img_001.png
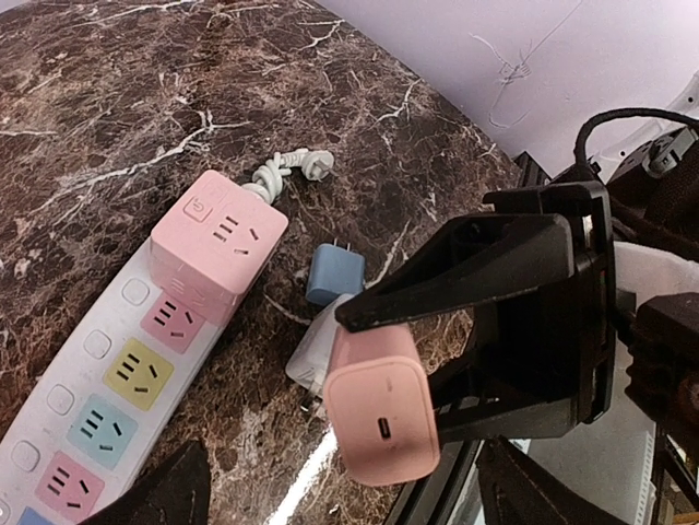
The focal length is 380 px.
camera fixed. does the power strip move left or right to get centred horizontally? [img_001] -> right
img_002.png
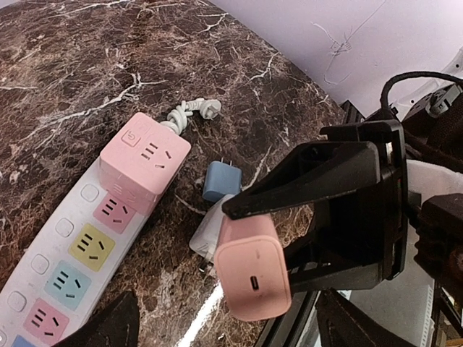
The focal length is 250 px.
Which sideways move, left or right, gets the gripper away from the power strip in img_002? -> right
